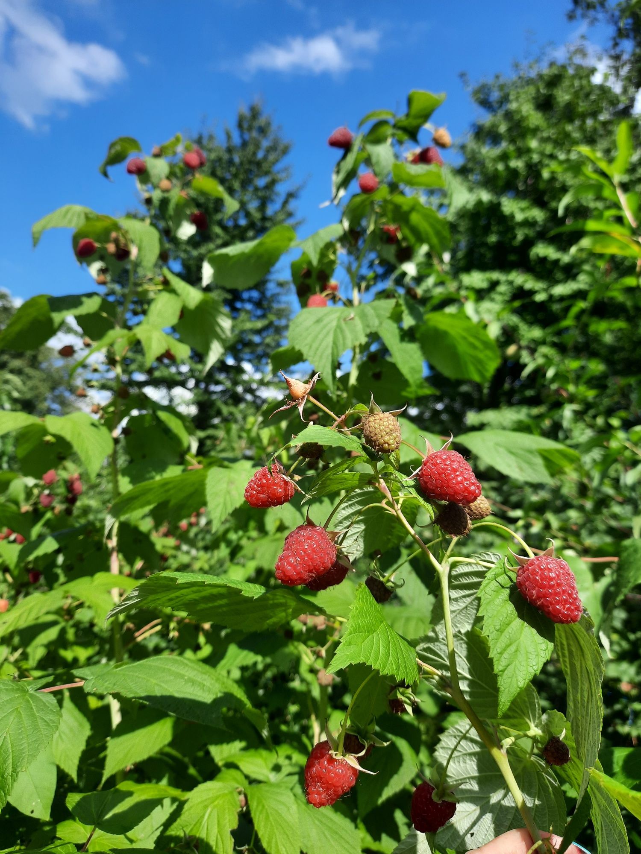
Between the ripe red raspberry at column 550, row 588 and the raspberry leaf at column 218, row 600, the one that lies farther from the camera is the raspberry leaf.
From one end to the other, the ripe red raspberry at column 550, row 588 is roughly twenty-one millimetres.
